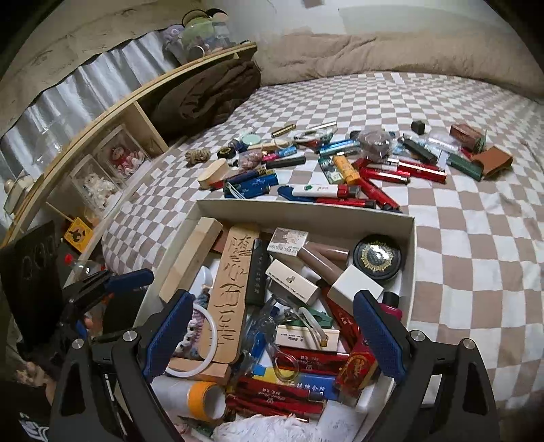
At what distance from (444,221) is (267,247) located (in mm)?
214

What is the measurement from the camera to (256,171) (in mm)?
381

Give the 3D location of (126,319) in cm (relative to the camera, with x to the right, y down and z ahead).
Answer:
(-23.3, 13.5, 25.2)

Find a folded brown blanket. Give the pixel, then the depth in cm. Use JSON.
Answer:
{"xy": [207, 92], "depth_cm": 63.4}

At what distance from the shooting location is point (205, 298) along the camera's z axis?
214 millimetres

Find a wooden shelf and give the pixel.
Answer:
[85,136]

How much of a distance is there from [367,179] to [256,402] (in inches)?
12.33

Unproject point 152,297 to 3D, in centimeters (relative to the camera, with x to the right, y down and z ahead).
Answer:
(-15.7, 8.2, 23.0)

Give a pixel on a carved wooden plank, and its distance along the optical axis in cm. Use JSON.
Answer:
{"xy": [231, 289], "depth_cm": 21.3}

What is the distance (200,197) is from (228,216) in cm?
17.1

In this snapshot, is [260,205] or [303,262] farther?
[260,205]

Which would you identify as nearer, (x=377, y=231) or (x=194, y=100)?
(x=377, y=231)

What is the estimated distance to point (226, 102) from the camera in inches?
29.10

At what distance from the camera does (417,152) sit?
0.856ft

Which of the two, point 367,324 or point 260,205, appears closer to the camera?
point 367,324

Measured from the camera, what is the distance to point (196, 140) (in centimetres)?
68.4

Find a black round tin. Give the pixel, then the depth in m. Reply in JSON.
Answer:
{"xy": [377, 255], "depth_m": 0.178}

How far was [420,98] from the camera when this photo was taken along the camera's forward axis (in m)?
0.41

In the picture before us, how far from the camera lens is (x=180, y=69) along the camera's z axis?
0.61 m

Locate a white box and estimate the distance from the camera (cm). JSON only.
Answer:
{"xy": [306, 208], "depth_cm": 20.7}

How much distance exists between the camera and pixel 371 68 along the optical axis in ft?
2.24

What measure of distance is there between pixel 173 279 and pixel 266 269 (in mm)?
121
